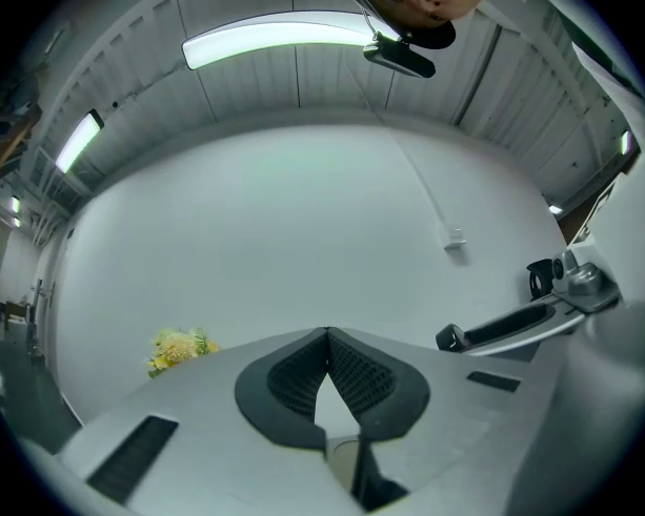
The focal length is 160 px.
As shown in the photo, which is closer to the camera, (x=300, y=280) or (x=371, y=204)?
(x=300, y=280)

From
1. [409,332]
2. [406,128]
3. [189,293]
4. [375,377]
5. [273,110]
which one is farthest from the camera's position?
[273,110]

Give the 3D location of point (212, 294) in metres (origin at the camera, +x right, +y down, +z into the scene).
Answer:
(-0.356, 0.121, 0.448)

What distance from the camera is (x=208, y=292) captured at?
1.477 ft

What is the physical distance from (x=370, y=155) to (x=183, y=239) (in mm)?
926

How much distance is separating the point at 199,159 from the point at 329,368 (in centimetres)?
119.0

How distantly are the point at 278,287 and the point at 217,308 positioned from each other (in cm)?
21.1

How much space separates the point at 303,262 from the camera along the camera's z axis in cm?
48.4

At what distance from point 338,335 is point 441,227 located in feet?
2.00

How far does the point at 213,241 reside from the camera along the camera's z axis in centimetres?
51.6

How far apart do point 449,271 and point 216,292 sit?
78.6cm

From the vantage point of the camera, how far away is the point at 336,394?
351 millimetres

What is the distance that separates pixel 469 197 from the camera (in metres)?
0.59

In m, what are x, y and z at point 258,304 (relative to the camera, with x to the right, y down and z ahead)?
(-0.188, 0.137, 0.440)

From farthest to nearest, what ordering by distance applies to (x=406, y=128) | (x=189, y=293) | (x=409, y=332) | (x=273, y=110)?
(x=273, y=110) > (x=406, y=128) > (x=189, y=293) > (x=409, y=332)

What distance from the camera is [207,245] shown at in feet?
1.67

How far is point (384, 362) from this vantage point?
0.212 ft

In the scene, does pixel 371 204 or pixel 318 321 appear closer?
pixel 318 321

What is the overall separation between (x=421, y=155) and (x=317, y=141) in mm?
584

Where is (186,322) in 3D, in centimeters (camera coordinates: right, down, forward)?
(-44.8, 21.5, 41.3)

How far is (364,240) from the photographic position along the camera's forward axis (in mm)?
508

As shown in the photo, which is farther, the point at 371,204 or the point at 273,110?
the point at 273,110

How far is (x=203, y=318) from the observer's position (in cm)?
42.0
